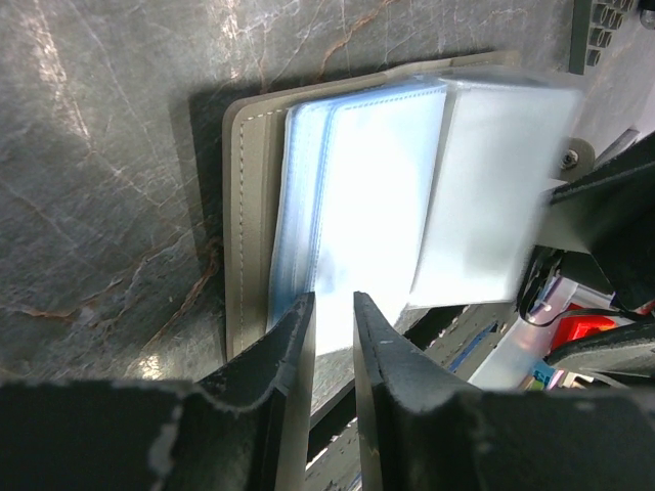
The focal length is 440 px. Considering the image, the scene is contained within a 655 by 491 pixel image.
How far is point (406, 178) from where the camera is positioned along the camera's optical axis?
152 mm

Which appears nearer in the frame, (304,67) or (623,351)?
(304,67)

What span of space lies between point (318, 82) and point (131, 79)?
0.052 metres

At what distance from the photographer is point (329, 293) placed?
0.498 ft

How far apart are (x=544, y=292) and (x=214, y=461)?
47.4 cm

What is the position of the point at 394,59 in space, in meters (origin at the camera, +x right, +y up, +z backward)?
(0.022, 0.060, -0.143)

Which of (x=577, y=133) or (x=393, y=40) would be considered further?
(x=577, y=133)

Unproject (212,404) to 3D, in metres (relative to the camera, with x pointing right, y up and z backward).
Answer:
(-0.010, -0.014, -0.039)

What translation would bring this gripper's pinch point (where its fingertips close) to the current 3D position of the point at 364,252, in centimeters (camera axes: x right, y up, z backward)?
(1.1, 1.7, -0.6)

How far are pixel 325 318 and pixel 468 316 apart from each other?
8.09 inches

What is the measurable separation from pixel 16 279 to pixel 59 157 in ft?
0.082

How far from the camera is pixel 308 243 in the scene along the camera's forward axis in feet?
0.447

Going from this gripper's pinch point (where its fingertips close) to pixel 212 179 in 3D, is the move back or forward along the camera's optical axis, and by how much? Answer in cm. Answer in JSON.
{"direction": "back", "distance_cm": 4.0}

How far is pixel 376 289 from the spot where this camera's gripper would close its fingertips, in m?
0.027

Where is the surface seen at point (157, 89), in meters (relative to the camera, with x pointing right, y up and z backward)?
(-0.034, 0.032, -0.090)

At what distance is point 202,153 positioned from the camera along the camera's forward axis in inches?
4.09

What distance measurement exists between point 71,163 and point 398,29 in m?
0.103

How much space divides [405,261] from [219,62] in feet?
0.344

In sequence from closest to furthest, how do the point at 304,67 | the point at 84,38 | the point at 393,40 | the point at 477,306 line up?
1. the point at 84,38
2. the point at 304,67
3. the point at 393,40
4. the point at 477,306

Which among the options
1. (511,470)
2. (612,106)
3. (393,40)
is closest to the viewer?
(511,470)

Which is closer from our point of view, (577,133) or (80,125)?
(80,125)

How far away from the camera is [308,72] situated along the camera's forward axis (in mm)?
118

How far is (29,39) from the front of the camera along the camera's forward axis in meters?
0.072

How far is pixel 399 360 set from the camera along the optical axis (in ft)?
0.289

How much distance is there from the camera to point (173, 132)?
0.097 metres

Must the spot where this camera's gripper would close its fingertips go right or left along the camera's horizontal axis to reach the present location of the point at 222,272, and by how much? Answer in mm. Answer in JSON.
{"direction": "left", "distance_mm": 31}

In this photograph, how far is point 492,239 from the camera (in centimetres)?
18.8
